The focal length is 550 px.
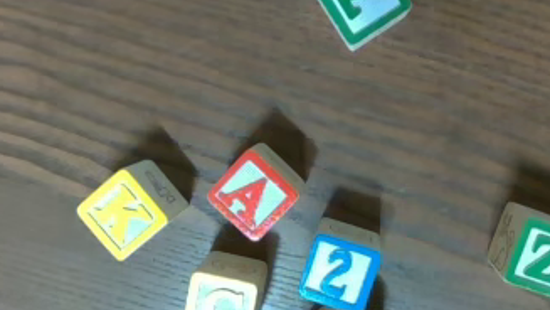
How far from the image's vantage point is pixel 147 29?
0.856 ft

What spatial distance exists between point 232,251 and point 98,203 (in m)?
0.066

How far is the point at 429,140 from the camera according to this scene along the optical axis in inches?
9.77

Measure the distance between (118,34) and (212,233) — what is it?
103 mm

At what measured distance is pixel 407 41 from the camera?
0.244 meters

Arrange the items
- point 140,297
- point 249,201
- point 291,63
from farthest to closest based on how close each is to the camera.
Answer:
point 140,297, point 291,63, point 249,201

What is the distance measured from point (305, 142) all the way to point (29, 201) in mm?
139

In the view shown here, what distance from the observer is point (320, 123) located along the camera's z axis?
0.255 metres

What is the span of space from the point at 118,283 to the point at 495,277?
18.5 centimetres

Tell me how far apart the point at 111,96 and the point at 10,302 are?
0.389ft

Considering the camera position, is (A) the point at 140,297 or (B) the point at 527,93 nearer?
(B) the point at 527,93

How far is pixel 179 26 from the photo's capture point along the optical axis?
0.848ft

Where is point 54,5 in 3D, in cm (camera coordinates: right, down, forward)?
(-10.2, -6.9, 26.6)

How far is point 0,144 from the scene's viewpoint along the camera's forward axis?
0.913ft

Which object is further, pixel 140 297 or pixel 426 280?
pixel 140 297

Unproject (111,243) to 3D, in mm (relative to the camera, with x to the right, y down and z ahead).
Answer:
(-70, 38, 243)

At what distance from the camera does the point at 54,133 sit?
0.898 ft

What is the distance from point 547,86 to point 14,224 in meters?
0.264

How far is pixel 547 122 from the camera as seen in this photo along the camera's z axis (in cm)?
23.9

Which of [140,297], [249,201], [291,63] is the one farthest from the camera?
[140,297]

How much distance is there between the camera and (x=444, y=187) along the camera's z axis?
25.0 centimetres

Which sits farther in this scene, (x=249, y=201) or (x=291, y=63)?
(x=291, y=63)

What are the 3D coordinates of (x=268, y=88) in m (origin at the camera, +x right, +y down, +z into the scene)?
(-0.002, -0.031, 0.256)
